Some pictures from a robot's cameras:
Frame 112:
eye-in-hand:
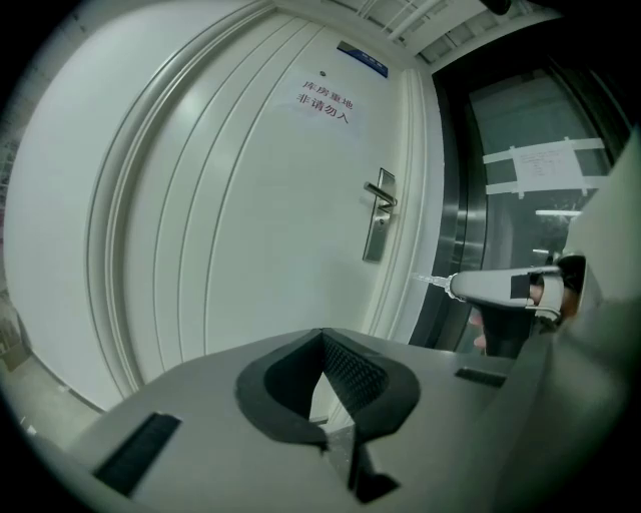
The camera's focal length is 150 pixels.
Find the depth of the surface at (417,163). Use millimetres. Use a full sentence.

The range from the camera to the surface at (417,163) is 486 mm.

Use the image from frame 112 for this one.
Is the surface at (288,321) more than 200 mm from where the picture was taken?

Yes.

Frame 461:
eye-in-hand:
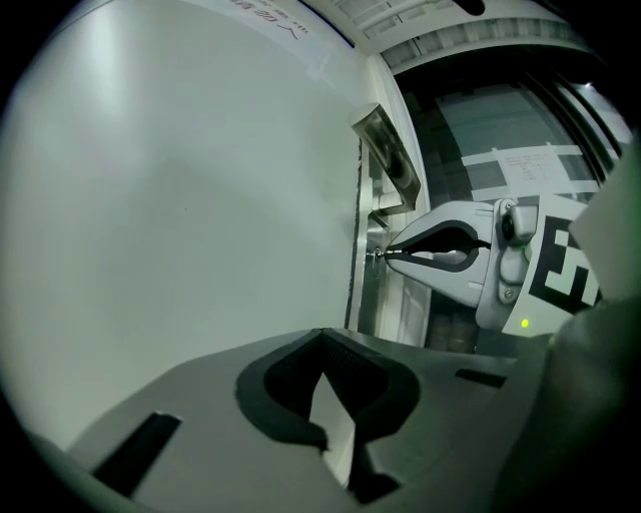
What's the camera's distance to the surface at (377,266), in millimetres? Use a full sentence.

The distance between the lens and the surface at (377,266) is 178 mm.

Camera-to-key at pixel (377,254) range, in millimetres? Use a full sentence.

The distance between the lens and the key at pixel (377,254) is 177 mm.

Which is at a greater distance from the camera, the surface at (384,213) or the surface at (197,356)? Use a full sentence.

When the surface at (384,213) and the surface at (197,356) are compared by camera distance, the farther is the surface at (384,213).

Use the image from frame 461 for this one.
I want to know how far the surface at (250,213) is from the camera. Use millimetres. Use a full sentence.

The z-distance from the camera to the surface at (250,213) is 90 mm.

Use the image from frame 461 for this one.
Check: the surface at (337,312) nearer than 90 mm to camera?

No.

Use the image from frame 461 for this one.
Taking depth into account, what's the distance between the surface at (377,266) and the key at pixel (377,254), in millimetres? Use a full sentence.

The distance from the surface at (377,266) to the key at pixel (377,254) is 13 mm.

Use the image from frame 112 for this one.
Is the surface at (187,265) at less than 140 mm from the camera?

No.

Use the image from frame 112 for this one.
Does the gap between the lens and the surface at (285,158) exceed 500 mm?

No.

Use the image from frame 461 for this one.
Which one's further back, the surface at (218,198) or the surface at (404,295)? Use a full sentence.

Between the surface at (218,198) and the surface at (404,295), the greater distance from the camera belongs to the surface at (404,295).

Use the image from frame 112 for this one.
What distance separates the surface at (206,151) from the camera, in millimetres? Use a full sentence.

Measured from the camera, the surface at (206,151) is 294 mm away.

